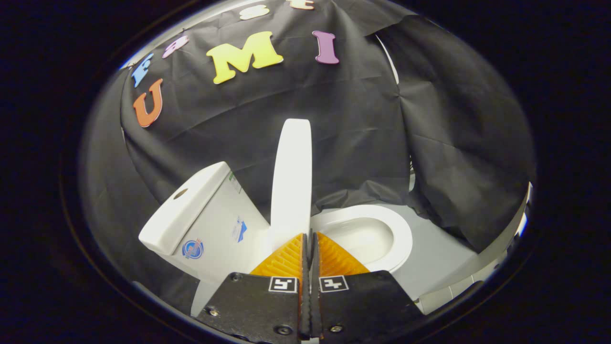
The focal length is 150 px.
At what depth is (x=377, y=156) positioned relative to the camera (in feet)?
3.275

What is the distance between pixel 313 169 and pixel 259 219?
616 millimetres

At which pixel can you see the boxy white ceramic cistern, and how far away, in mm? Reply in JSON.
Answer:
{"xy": [205, 225], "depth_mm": 231}

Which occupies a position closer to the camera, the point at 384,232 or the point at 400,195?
the point at 384,232

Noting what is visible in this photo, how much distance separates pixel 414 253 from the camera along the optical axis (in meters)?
0.560

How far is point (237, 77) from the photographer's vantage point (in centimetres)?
58.0

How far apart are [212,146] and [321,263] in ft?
2.958

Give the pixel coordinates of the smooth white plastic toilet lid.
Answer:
[291, 176]

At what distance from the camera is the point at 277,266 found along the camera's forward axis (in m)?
0.084

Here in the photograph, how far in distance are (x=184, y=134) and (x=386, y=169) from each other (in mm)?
1383

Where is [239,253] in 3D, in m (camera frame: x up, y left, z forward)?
(-0.216, 0.167, 0.291)

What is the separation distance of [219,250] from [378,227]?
48.9 cm

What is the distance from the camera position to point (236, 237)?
1.034 feet

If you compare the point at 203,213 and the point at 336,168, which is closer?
the point at 203,213

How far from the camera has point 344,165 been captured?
1.047 m

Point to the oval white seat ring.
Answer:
(398, 234)

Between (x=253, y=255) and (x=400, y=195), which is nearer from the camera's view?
(x=253, y=255)

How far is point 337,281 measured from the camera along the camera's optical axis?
6.2 centimetres

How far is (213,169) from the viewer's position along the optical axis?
1.176 ft

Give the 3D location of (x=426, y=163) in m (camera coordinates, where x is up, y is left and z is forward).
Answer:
(0.080, -0.728, 0.756)
